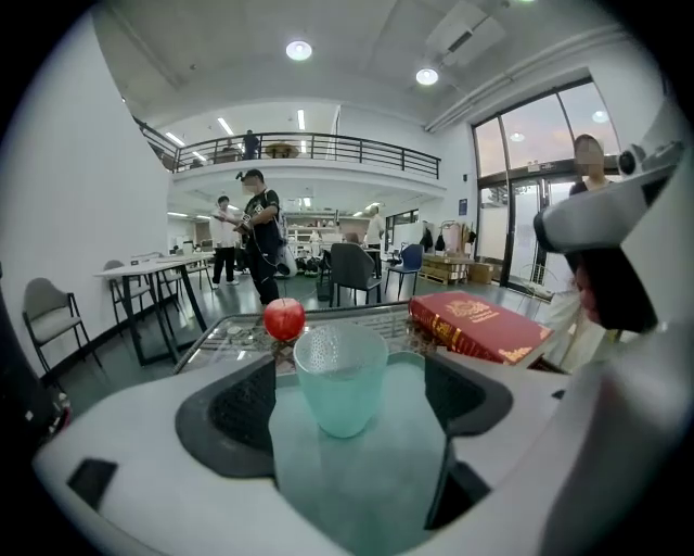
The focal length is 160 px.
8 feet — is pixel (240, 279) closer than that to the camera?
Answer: No.
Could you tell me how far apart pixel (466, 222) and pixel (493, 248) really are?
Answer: 3.2 feet.
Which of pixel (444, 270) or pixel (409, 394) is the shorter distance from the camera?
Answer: Pixel (409, 394).
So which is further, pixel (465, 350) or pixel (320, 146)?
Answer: Pixel (320, 146).
